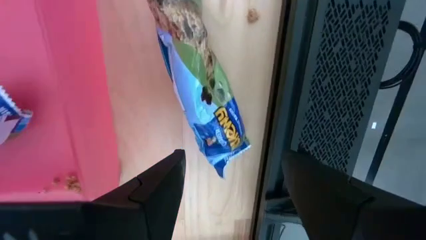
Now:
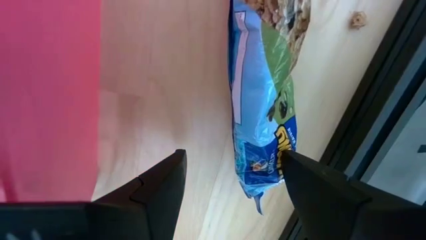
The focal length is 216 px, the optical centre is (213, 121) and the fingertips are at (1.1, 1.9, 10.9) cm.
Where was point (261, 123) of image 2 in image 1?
[197, 107]
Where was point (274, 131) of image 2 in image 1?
[213, 112]
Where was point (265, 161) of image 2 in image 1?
[213, 136]
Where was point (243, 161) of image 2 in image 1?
[200, 139]
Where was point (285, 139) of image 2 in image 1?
[225, 116]
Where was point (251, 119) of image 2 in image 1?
[190, 105]
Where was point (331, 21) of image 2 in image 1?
[233, 20]
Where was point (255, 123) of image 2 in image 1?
[193, 107]
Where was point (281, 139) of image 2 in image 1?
[220, 117]
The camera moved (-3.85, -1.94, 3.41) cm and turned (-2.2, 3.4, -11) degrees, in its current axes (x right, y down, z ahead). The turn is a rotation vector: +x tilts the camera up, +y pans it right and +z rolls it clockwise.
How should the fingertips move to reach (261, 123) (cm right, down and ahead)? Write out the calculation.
Same point in image 1: (197, 107)
Lens distortion: small
Without the rotation = (197, 107) rotated by (2.2, -3.4, 11) degrees = (188, 95)
Disparity in x = 188 - 261 = -73 px
Pixels from centre = 188 - 213 = -25 px
Depth = (focal length * move right - pixels from centre * move ahead) / disparity = (216 * (-3.85) - (-25) * 3.41) / (-73) = (-831.6 - (-85.25)) / (-73) = -746.35 / (-73) = 10.2 cm
Right of the camera = (x - centre x) * depth / focal length = (261 - 213) * 10.2 / 216 = 2.3 cm
Down from the camera = (y - centre y) * depth / focal length = (123 - 121) * 10.2 / 216 = 0.1 cm
Offset = (right, down, depth) - fingertips = (2.3, 0.1, 10.2) - (1.1, 1.9, 10.9) = (1.2, -1.8, -0.7) cm
Between the fingers? no
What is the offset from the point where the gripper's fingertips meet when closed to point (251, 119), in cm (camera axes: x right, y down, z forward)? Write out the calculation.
Same point in image 1: (190, 105)
Lens distortion: small
Without the rotation = (190, 105) rotated by (2.2, -3.4, 11) degrees = (181, 91)
Disparity in x = 181 - 251 = -70 px
Pixels from centre = 181 - 213 = -32 px
Depth = (focal length * move right - pixels from centre * move ahead) / disparity = (216 * (-3.85) - (-32) * 3.41) / (-70) = (-831.6 - (-109.12)) / (-70) = -722.48 / (-70) = 10.3 cm
Right of the camera = (x - centre x) * depth / focal length = (251 - 213) * 10.3 / 216 = 1.8 cm
Down from the camera = (y - centre y) * depth / focal length = (119 - 121) * 10.3 / 216 = -0.1 cm
Offset = (right, down, depth) - fingertips = (1.8, -0.1, 10.3) - (1.1, 1.9, 10.9) = (0.7, -2.0, -0.6) cm
Between the fingers? no
